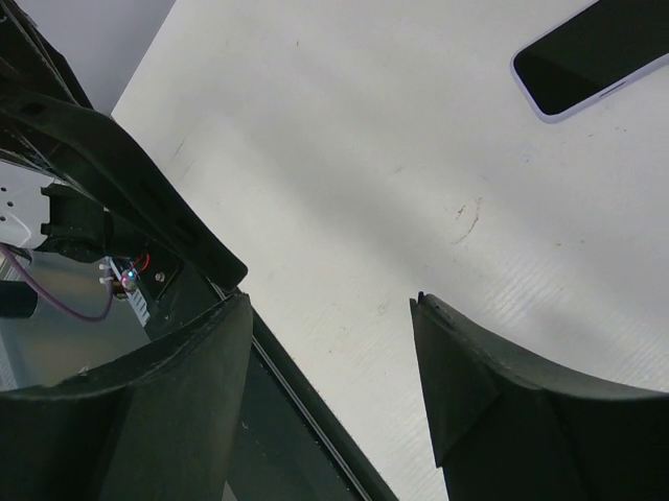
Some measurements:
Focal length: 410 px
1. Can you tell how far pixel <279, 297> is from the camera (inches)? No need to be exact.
Approximately 18in.
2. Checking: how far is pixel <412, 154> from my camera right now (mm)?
405mm, roughly.
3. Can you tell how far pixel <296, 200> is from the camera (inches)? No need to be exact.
Somewhere near 18in.
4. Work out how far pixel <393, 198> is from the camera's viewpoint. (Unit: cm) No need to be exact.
Roughly 41cm from the viewpoint.
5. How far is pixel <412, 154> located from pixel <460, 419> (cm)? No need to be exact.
Best guess: 34cm.
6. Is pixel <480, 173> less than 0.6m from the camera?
yes
